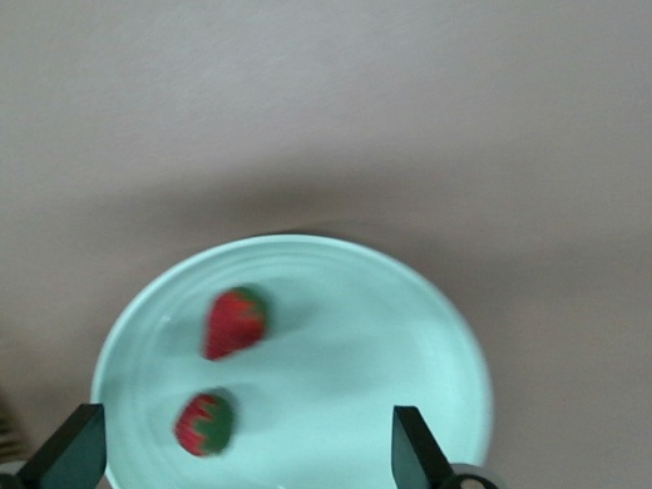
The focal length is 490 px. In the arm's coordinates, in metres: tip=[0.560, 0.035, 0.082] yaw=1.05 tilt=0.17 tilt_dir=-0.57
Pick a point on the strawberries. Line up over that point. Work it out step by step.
Strawberries: pixel (235, 321)
Spot straight below the gripper: (260, 320)
Offset right in the picture ≈ -0.013 m
Offset up in the picture ≈ 0.002 m
Picture right, in the arm's axes = (cos(yaw), sin(yaw)) = (cos(1.05), sin(1.05)) = (0.498, 0.867)
Picture up, in the arm's axes = (-sin(yaw), cos(yaw)) = (-0.867, 0.498)
Move = offset right × picture right + offset up × picture up = -0.013 × (0.498, 0.867) + 0.002 × (-0.867, 0.498) = (-0.008, -0.010) m
Target = tip + move = (0.560, 0.035) + (-0.008, -0.010) = (0.552, 0.025) m
Length of the move = √((-0.008)² + (-0.010)²) = 0.013 m
Lined up already (within 0.02 m)? 0.013 < 0.02, so yes
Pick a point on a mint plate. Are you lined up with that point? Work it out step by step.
Mint plate: pixel (428, 327)
Spot straight below the gripper: (260, 320)
Offset right in the picture ≈ 0.084 m
Offset up in the picture ≈ -0.008 m
Picture right, in the arm's axes = (cos(yaw), sin(yaw)) = (cos(1.05), sin(1.05)) = (0.498, 0.867)
Picture up, in the arm's axes = (-sin(yaw), cos(yaw)) = (-0.867, 0.498)
Move = offset right × picture right + offset up × picture up = 0.084 × (0.498, 0.867) + (-0.008) × (-0.867, 0.498) = (0.049, 0.069) m
Target = tip + move = (0.560, 0.035) + (0.049, 0.069) = (0.609, 0.104) m
Length of the move = √(0.049² + 0.069²) = 0.085 m
Lined up (within 0.02 m)? 0.085 ≥ 0.02, so no
